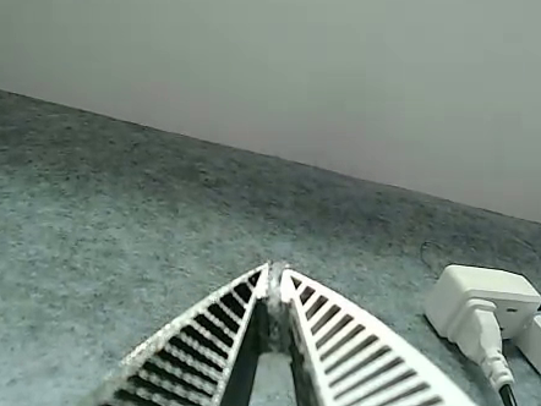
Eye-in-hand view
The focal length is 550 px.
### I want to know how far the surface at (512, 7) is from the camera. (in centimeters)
The depth of the surface at (512, 7) is 33.5 cm.

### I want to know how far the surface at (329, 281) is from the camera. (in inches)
Measured from the camera, the surface at (329, 281) is 10.2 in away.

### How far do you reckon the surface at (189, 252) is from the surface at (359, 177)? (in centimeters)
Measured point to point, the surface at (189, 252) and the surface at (359, 177) are 17.2 cm apart.

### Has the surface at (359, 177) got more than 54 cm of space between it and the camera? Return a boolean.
false

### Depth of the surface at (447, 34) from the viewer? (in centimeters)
The surface at (447, 34) is at a depth of 34.1 cm.

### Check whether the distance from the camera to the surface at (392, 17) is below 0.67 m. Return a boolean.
true

